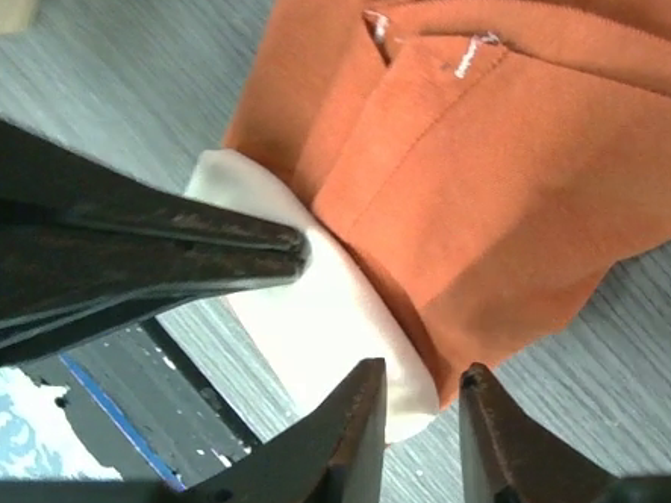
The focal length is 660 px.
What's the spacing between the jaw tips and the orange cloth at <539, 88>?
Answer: I'd put it at 7 centimeters.
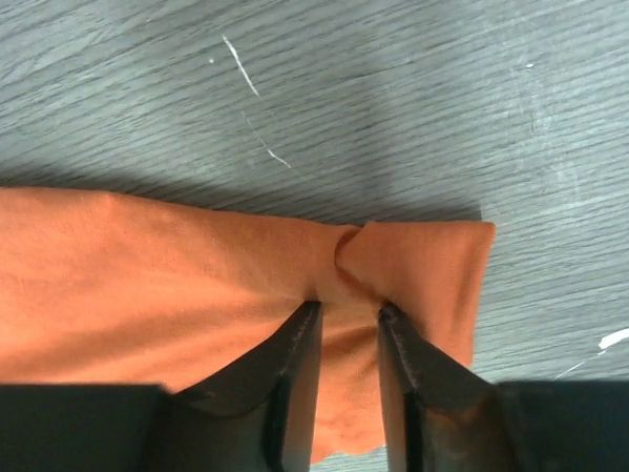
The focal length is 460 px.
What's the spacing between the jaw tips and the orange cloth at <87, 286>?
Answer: I'd put it at 9 centimeters.
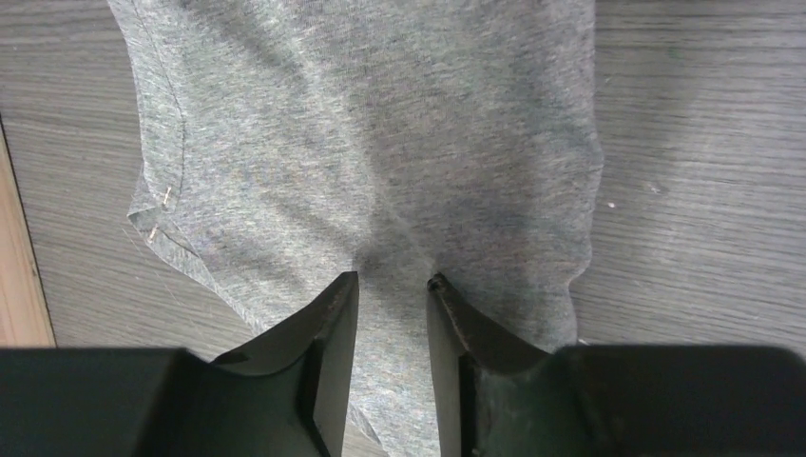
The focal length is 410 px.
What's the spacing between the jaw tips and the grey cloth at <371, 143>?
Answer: I'd put it at 5 centimeters.
